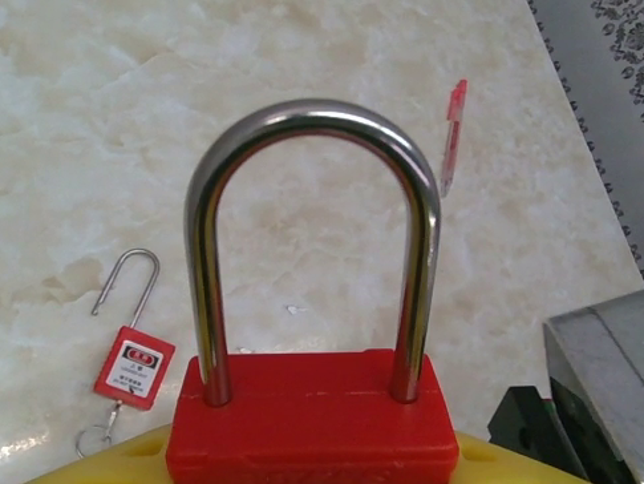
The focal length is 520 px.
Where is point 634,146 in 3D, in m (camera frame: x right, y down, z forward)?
(0.382, -0.116, 0.652)

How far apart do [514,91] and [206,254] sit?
62.2 cm

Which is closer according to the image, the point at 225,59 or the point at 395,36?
the point at 225,59

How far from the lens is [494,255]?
1.716 ft

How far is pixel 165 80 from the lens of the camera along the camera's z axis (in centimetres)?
42.5

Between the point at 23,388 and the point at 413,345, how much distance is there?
1.084 ft

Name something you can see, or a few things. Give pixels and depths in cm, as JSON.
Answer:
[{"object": "red padlock", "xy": [310, 456], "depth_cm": 6.5}]

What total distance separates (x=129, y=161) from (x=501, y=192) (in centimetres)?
37.0

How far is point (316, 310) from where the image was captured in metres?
0.422

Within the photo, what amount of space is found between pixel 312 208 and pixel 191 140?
11.4 centimetres

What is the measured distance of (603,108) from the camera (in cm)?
67.4

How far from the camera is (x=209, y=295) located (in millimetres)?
66

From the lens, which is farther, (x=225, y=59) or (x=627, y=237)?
(x=627, y=237)

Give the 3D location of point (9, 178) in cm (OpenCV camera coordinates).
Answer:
(-21.4, -4.3, 35.2)

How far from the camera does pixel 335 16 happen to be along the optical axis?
527 mm

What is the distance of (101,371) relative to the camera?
0.323 meters

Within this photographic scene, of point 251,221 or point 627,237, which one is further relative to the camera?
point 627,237

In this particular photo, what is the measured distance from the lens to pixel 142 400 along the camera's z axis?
327 mm
